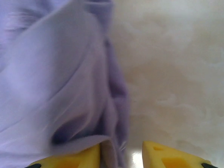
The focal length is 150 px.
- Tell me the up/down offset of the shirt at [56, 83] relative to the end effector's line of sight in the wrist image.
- 1.7 in up.
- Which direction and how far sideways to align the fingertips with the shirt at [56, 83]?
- 1.4 in left.
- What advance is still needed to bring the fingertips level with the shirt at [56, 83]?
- ~0.2 in.
